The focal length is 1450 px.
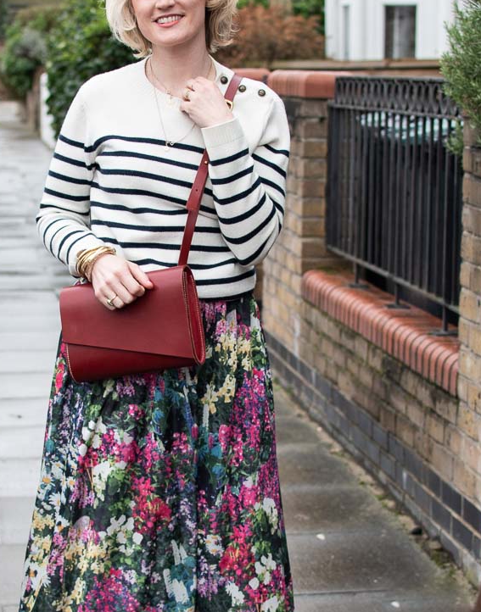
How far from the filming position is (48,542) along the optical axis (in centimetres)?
332

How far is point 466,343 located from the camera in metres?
4.93

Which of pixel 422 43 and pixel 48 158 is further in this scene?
pixel 48 158

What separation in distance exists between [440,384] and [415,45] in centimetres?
1150

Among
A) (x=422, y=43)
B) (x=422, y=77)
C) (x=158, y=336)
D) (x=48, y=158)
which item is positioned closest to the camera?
(x=158, y=336)

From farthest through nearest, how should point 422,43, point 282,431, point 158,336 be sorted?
point 422,43 > point 282,431 > point 158,336

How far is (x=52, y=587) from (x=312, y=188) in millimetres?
4388

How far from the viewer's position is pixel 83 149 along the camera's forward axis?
3.26 meters

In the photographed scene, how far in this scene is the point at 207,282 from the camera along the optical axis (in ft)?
10.6

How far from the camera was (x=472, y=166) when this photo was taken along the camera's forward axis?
15.8ft

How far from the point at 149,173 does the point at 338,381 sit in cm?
348

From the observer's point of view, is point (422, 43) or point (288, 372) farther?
point (422, 43)

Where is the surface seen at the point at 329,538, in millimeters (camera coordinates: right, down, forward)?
(318, 832, 5200)

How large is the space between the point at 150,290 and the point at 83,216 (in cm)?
38

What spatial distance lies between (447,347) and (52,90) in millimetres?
10919

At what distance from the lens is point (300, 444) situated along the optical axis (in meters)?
6.43

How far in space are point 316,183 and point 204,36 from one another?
13.6 ft

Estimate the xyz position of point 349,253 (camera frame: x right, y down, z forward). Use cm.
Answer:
(51, -25, 692)

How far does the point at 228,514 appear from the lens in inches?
129

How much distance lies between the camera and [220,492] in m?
3.26

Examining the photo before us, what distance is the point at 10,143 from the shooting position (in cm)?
2527

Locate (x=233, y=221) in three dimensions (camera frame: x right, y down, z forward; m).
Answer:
(-0.01, -0.18, 3.16)
